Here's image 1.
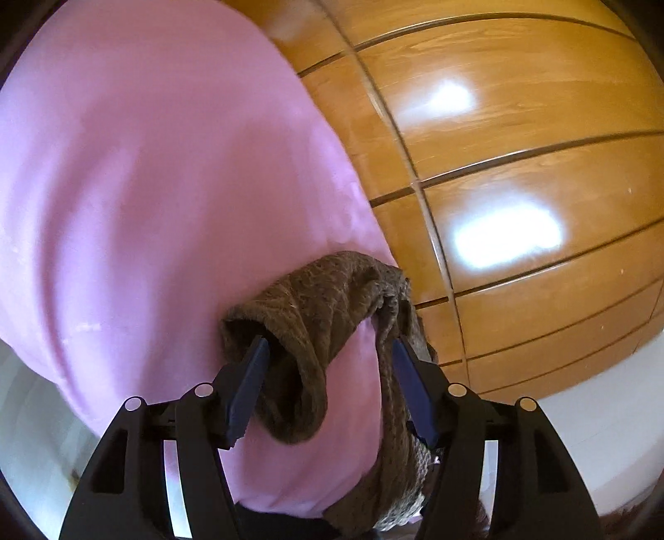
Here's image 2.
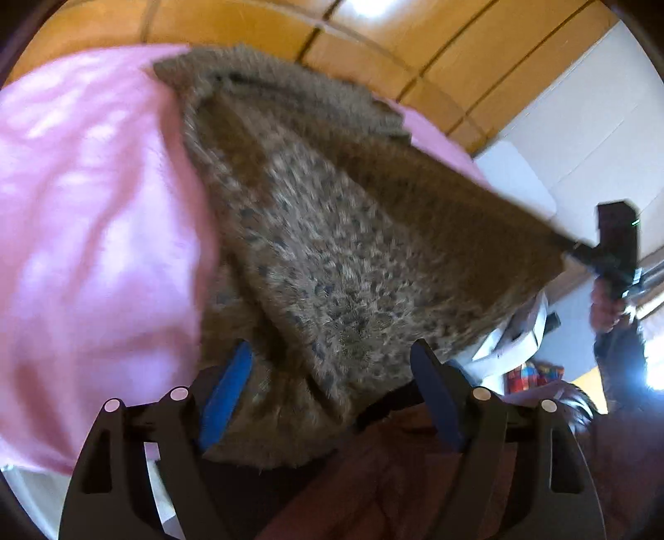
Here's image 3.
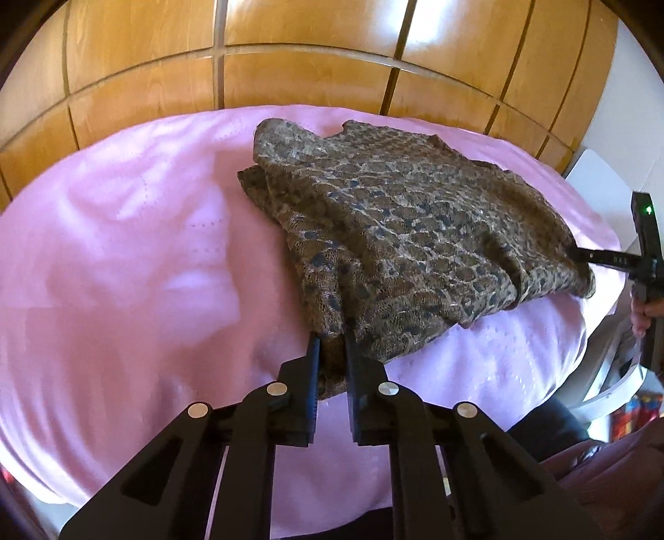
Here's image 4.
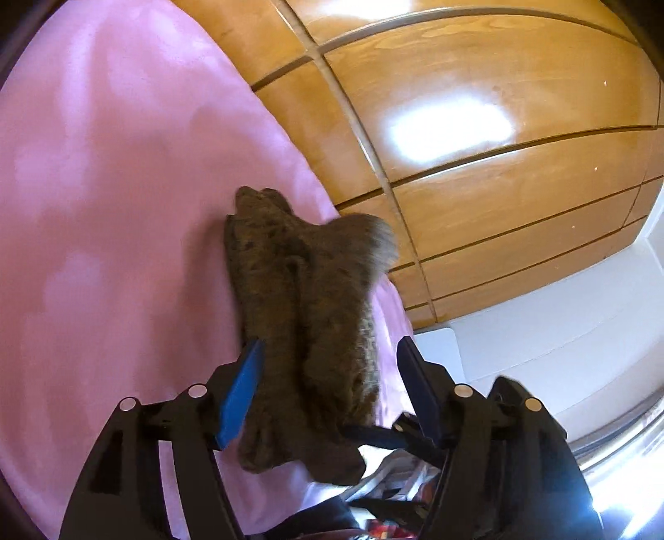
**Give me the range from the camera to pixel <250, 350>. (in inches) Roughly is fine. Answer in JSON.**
{"estimate_in": 4}

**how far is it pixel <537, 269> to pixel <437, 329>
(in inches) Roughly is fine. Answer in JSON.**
{"estimate_in": 26}

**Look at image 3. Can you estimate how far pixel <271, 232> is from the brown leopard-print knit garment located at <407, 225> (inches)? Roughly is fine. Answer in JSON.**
{"estimate_in": 4}

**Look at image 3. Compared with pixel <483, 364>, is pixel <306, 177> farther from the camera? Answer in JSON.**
{"estimate": true}

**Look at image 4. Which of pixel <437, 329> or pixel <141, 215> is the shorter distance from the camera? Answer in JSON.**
{"estimate": "pixel <141, 215>"}

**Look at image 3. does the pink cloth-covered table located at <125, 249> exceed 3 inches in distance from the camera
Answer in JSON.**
{"estimate": true}

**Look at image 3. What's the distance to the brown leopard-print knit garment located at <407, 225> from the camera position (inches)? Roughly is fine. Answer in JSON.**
{"estimate_in": 7}

